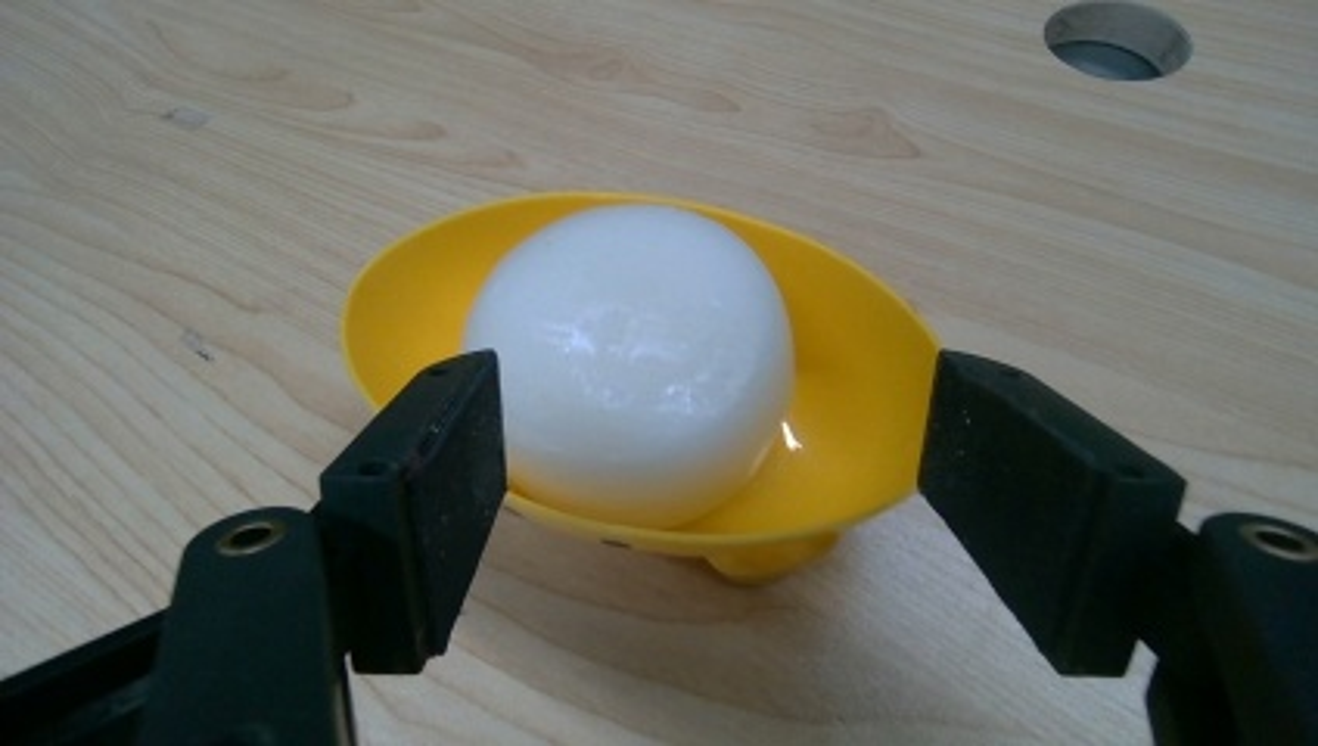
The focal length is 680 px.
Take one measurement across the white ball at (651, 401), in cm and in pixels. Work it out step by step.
Actual span: about 6.7 cm
Opposite edges: (585, 214), (693, 518)
Span in pixels = sqrt((693 - 585)^2 + (518 - 214)^2) = 323 px
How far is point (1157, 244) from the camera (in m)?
0.204
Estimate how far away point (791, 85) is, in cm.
25.6
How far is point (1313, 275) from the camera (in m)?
0.194
